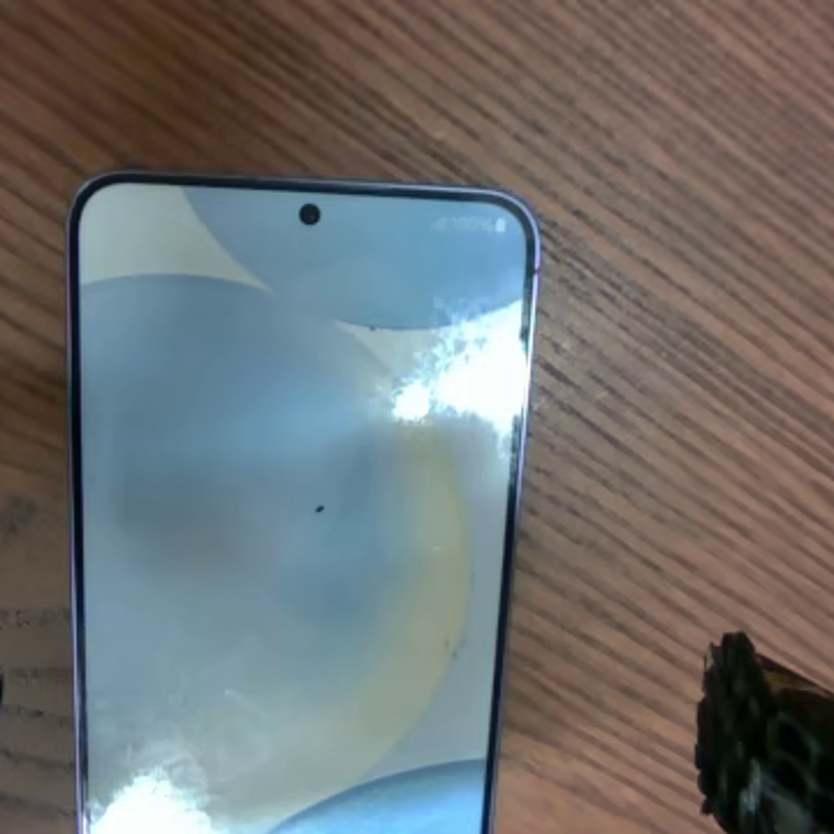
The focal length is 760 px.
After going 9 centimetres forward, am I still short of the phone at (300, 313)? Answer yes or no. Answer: No.
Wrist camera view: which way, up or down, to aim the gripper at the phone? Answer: Up.
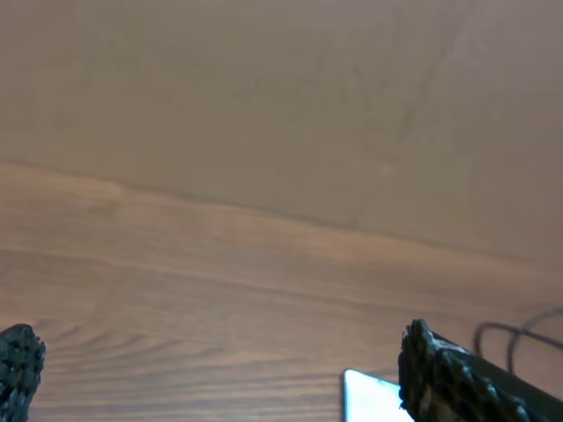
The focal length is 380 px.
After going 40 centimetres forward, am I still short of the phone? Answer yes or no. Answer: No.
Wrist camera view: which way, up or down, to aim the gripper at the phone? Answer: Down.
